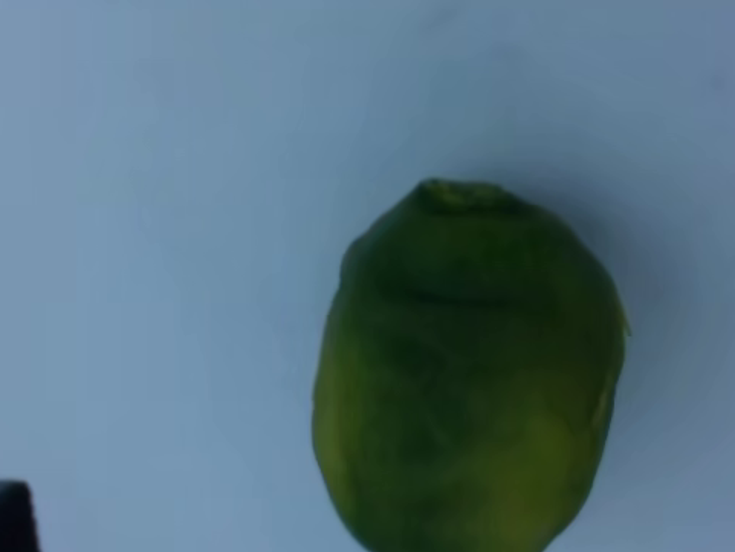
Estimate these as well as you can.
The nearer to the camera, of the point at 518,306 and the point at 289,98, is the point at 518,306.
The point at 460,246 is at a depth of 17 cm.
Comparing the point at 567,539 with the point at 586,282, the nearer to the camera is the point at 586,282.
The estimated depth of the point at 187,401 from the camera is 24 cm.
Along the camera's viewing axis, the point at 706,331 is 22 cm out.
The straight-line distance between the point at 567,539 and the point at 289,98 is 13 cm.
